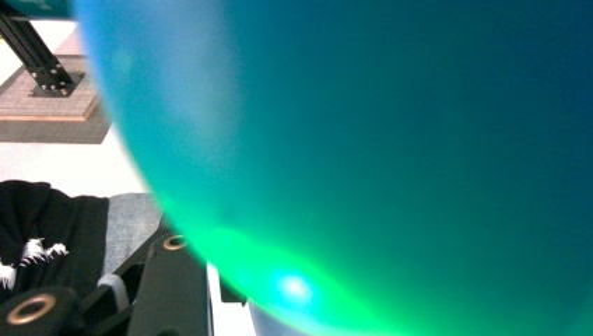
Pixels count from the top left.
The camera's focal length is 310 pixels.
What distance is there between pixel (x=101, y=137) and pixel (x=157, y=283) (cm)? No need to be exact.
They're about 137 cm apart.

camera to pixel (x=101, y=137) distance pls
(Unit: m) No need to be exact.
Maybe 1.20 m.

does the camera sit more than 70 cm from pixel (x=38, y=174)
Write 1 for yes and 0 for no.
1

